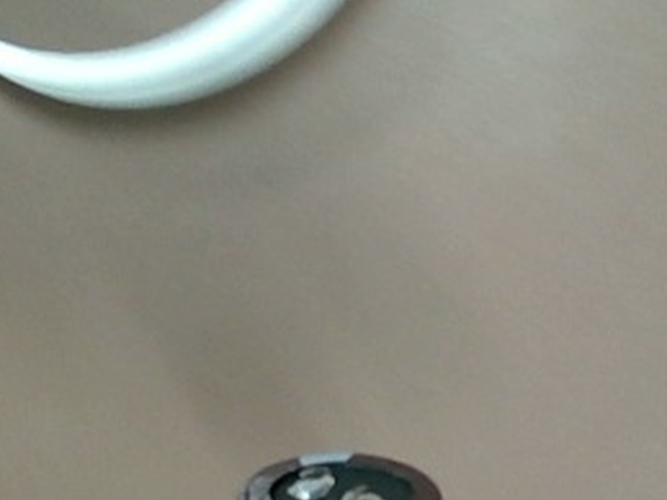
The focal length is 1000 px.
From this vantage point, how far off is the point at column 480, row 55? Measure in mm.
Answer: 270 millimeters
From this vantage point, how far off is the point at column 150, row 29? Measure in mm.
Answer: 293 millimeters
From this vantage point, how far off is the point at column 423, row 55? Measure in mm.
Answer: 273 millimeters
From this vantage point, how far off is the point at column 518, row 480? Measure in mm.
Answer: 259 millimeters
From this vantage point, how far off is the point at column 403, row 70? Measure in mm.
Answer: 274 millimeters
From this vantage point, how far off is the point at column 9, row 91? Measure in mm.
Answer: 302 millimeters
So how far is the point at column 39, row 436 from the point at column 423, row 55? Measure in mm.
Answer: 154 millimeters
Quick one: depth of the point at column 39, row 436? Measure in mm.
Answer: 292 millimeters
